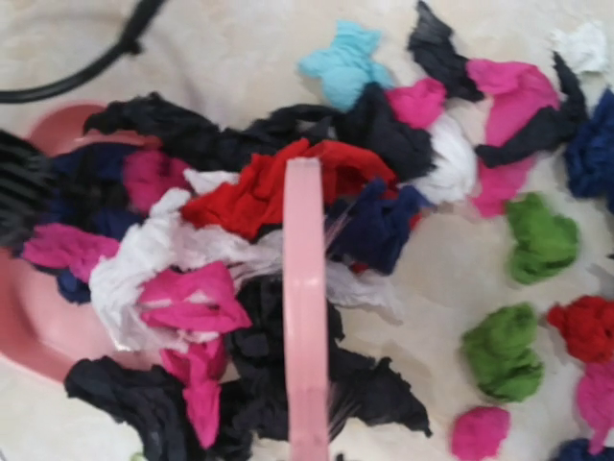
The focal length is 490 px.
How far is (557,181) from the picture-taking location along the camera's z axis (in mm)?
251

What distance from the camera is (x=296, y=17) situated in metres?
0.26

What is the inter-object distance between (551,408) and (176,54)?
0.924ft

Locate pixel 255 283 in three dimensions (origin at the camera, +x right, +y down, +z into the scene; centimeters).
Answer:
(-2.0, 2.3, 20.9)

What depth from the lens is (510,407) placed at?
0.24 m

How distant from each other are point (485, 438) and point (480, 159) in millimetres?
141

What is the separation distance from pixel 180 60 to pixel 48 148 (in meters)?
0.09

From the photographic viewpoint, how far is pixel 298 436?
115mm

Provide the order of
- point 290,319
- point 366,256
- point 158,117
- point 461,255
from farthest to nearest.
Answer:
point 461,255
point 158,117
point 366,256
point 290,319

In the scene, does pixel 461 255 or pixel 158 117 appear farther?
pixel 461 255

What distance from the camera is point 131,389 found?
0.21 metres

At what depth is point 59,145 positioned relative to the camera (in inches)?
9.70

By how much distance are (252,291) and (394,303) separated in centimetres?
7.3

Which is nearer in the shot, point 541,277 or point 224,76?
point 541,277

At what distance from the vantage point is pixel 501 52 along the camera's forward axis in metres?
0.26

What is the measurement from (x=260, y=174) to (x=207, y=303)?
0.06m

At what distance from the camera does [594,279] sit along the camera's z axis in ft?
0.80

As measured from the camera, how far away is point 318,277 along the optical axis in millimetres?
114

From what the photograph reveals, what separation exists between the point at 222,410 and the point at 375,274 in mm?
97

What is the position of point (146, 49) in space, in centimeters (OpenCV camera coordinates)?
(-8.9, -10.3, 26.1)

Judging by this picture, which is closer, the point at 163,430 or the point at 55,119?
the point at 163,430

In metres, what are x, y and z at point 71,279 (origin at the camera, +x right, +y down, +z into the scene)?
(-0.103, 0.022, 0.205)

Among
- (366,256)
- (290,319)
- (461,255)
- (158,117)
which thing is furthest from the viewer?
(461,255)
